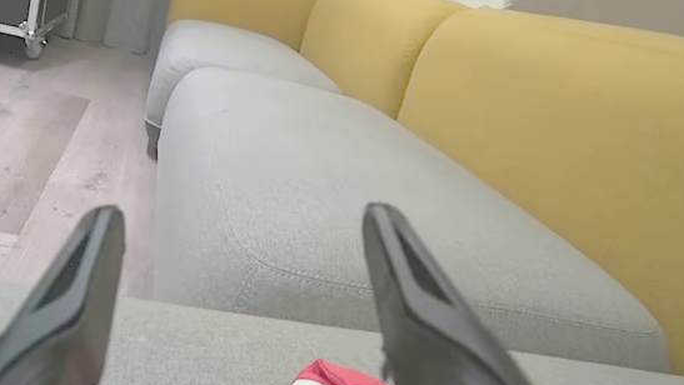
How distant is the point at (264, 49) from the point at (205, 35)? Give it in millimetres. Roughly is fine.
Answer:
Approximately 218 millimeters
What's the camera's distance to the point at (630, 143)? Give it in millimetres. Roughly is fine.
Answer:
Approximately 967 millimeters
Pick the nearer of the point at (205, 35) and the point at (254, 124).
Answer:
The point at (254, 124)
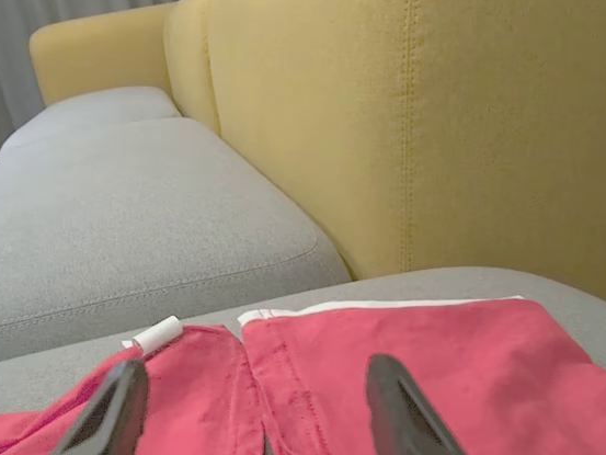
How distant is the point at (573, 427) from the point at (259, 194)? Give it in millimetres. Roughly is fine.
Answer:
Approximately 571 millimeters
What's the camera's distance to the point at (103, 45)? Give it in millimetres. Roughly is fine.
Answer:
Approximately 2518 millimeters
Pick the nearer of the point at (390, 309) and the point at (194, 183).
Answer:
The point at (390, 309)
